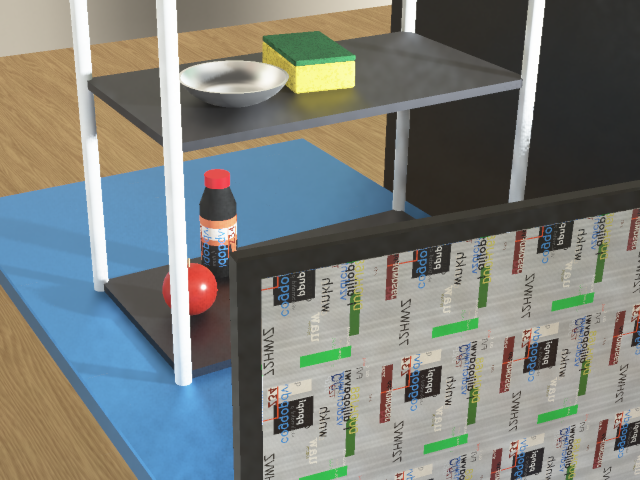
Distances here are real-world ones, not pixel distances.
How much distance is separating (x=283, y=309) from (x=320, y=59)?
77.3cm

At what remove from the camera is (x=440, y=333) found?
1.388 feet

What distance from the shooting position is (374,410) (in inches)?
16.75

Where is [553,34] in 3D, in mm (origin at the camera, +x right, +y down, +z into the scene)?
(316, -278, 1454)

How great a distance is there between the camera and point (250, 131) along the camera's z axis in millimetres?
1035

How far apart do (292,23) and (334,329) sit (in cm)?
548.5

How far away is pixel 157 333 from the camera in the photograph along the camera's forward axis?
3.856ft

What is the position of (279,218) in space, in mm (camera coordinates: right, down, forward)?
(-56, -29, 1474)

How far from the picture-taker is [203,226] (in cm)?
127.3

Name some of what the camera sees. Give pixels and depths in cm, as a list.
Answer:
- bottle (217, 222): 126.3 cm

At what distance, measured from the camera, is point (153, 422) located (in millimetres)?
1043

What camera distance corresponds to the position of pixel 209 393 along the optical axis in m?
1.090

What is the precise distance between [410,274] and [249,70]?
781 millimetres

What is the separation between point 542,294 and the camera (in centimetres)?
43.7

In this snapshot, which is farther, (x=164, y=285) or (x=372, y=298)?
(x=164, y=285)

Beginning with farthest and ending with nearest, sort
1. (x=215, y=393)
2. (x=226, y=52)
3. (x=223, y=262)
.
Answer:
1. (x=226, y=52)
2. (x=223, y=262)
3. (x=215, y=393)

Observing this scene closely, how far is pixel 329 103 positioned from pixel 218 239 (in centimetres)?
25.1

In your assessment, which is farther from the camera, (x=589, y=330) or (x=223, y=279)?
(x=223, y=279)
